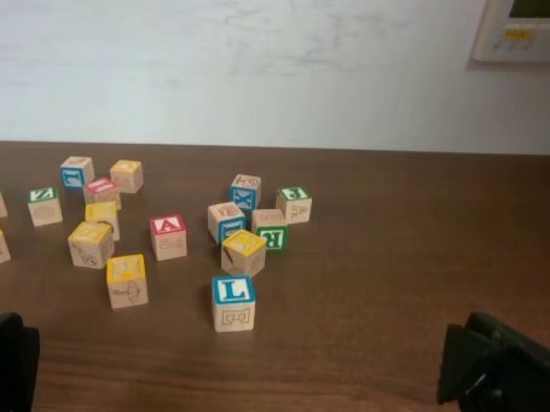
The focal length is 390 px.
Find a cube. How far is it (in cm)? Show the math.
Pixel: (231, 289)
Edge pixels: (233, 277), (235, 330)
Size in the image = sqrt((235 - 233)^2 + (330 - 277)^2) = 53 px
True size: about 4.1 cm
Distance = focal length * true size / size in the image = 390 * 4.1 / 53 = 30.2 cm
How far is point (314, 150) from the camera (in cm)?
62.0
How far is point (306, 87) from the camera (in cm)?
58.1
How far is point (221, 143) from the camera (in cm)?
63.1
